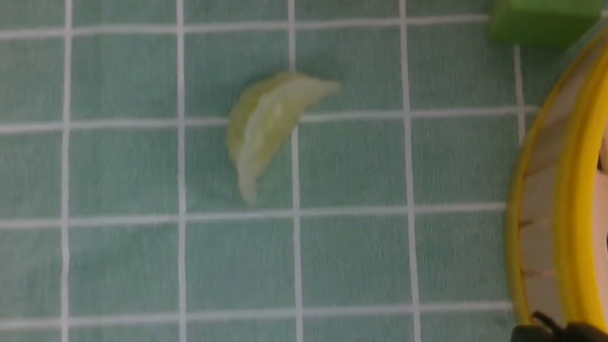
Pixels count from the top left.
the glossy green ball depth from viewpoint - Not found.
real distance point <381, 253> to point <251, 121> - 0.08 m.
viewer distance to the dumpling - 0.27 m.
